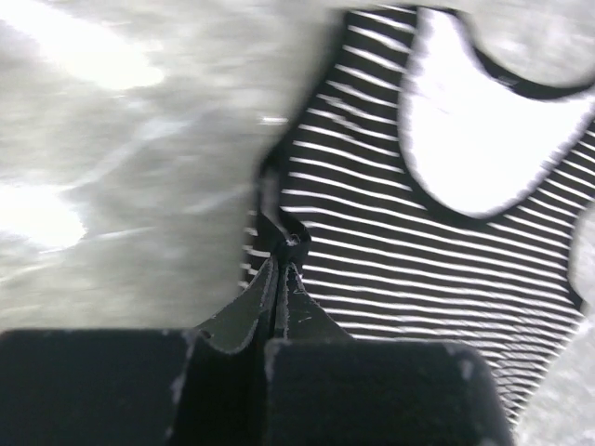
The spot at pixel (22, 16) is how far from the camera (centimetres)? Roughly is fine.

15 centimetres, roughly.

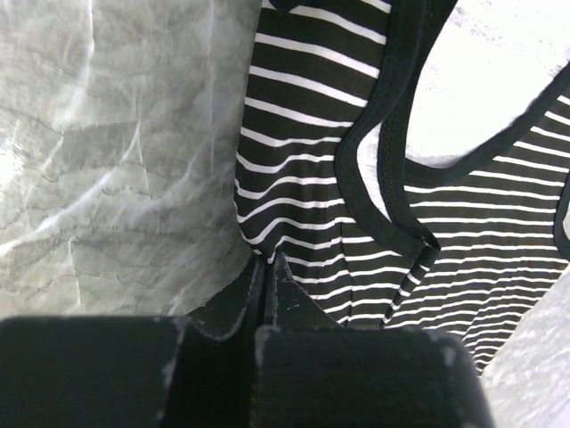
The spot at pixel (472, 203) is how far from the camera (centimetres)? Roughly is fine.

20 centimetres, roughly.

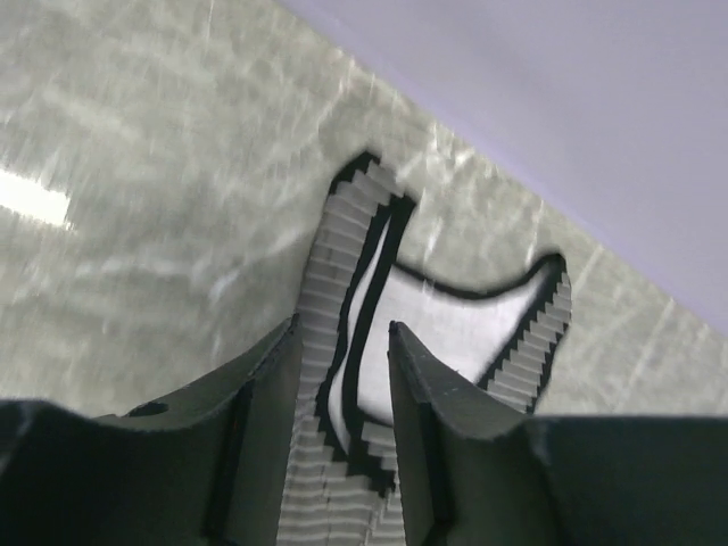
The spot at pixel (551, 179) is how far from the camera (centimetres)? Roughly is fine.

33 centimetres, roughly.

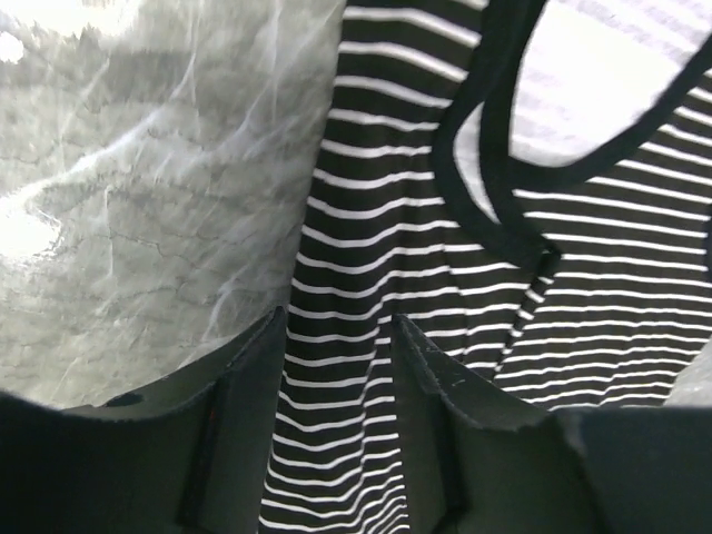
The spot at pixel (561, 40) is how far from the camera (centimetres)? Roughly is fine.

17 centimetres, roughly.

